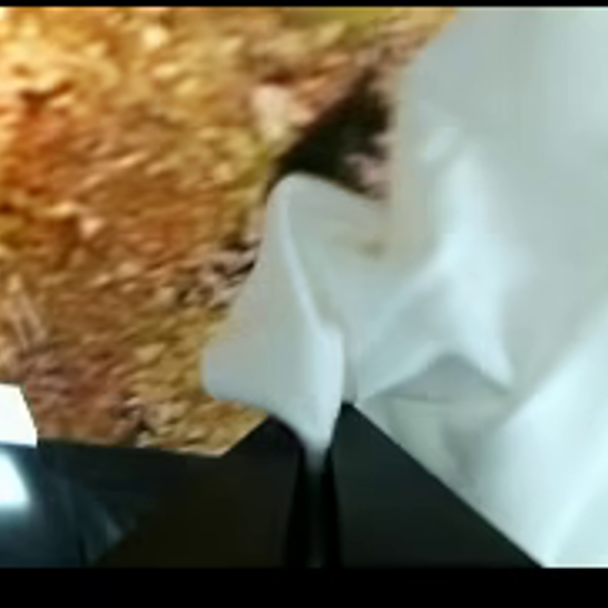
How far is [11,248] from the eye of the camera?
5.88 inches

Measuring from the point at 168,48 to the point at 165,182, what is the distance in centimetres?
2.6

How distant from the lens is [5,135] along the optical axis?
5.44 inches

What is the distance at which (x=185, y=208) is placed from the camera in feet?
0.540

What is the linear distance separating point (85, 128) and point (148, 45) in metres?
0.019

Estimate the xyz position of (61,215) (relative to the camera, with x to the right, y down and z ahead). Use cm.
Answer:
(-4.6, -1.7, 15.1)

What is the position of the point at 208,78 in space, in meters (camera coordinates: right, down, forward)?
(-0.018, -0.043, 0.153)

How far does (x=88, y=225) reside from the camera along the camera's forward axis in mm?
155

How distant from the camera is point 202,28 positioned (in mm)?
147

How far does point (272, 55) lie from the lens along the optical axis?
0.157 meters

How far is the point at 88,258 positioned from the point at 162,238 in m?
0.016

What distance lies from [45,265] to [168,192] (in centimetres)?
2.8

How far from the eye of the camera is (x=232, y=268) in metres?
0.179

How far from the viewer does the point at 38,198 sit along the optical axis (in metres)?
0.147

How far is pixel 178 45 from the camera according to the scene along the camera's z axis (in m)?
0.146

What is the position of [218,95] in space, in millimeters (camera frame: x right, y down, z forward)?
(-17, -41, 156)
